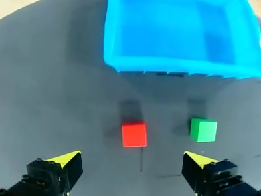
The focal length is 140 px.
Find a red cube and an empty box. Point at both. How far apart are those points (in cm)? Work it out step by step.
Red cube: at (133, 134), depth ≈ 17.2 cm
Empty box: at (183, 23), depth ≈ 19.2 cm
Offset in the image plane ≈ 18.8 cm
Depth offset = 19.2 - 17.2 = 2.0 cm
Distance = √(offset in the image plane² + depth offset²) = √(18.8² + 2.0²) = 18.9 cm
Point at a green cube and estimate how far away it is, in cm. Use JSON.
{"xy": [203, 129], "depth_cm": 16.8}
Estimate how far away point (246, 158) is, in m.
0.196
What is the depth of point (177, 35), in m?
0.193
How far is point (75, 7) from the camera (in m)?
0.200
